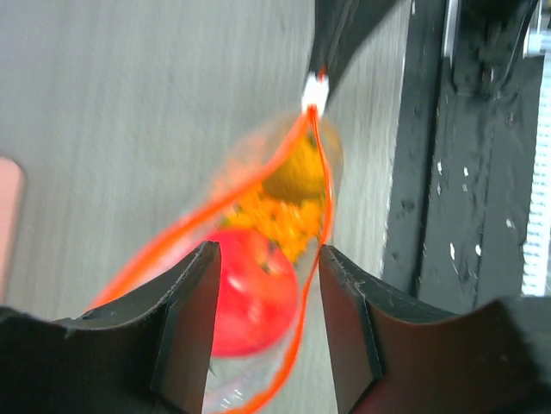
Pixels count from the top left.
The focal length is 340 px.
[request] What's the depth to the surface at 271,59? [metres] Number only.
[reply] 0.407
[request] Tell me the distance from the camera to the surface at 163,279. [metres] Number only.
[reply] 0.099
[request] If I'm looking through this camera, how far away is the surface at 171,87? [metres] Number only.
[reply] 0.420
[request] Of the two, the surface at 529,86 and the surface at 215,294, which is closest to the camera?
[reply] surface at 215,294
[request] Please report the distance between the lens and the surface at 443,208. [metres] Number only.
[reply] 0.373
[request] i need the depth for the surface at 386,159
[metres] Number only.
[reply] 0.382
